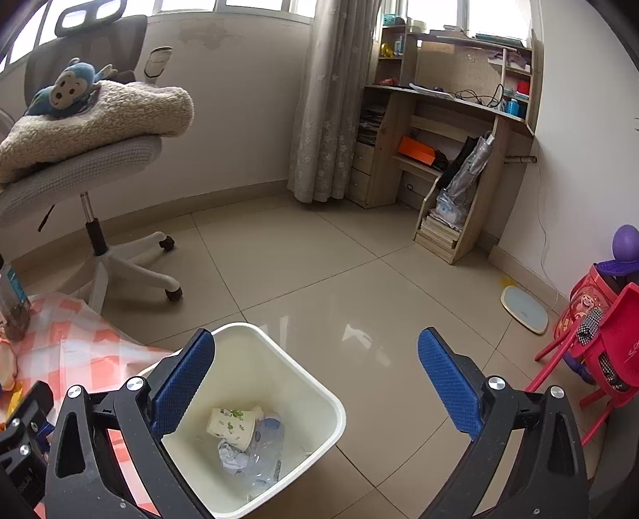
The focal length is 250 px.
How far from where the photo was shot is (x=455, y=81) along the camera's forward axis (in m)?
1.010

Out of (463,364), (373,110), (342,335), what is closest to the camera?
(463,364)

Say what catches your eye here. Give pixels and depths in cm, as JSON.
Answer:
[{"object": "wooden shelf desk", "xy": [452, 130], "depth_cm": 105.8}, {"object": "white bin", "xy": [318, 387], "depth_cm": 28.0}, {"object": "paper cup", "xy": [232, 428], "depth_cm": 35.7}]

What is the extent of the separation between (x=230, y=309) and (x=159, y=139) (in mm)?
513

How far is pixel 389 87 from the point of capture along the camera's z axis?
0.964 meters

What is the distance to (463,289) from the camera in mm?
900

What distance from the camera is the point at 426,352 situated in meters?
0.099

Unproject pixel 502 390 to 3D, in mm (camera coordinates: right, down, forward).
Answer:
(60, 43, 57)

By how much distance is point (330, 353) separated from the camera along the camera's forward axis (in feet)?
2.066

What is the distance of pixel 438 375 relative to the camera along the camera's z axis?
8.6cm

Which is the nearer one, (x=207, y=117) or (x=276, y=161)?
(x=207, y=117)

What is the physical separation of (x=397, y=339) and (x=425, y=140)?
117.5 centimetres

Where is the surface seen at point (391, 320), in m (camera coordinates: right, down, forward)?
(0.224, 0.189, 0.744)

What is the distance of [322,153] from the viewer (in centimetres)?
116.7

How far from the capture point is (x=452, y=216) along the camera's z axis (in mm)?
996

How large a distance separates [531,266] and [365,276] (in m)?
0.877

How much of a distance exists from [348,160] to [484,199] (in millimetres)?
726
